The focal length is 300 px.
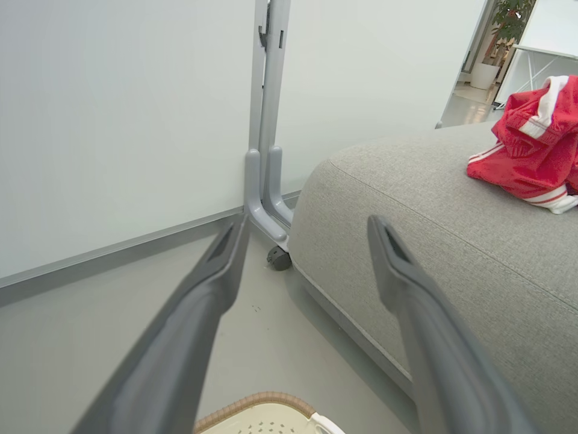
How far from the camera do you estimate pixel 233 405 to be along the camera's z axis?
323 millimetres

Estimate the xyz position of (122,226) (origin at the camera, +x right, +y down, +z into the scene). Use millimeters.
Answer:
(-331, 20, 597)

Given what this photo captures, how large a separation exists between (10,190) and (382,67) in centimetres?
89.2

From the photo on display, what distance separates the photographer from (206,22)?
501 millimetres

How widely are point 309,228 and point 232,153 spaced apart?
28.7 centimetres

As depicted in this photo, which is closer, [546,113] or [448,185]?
[546,113]

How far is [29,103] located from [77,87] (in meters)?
0.07

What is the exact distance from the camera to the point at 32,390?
0.43 m

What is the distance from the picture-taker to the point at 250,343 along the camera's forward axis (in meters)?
0.54

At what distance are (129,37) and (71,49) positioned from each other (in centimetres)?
8.2

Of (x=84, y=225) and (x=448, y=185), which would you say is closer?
(x=448, y=185)

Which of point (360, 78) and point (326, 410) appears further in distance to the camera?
point (360, 78)

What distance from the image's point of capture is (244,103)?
631 millimetres

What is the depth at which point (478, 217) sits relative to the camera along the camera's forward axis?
34.9 cm

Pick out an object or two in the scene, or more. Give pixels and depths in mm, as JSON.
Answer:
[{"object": "grey seat", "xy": [487, 283], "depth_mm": 309}]

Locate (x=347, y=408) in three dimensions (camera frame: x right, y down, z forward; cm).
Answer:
(9.3, 30.5, 46.8)

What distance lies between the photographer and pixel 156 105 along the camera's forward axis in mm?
520

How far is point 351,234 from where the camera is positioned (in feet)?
1.41
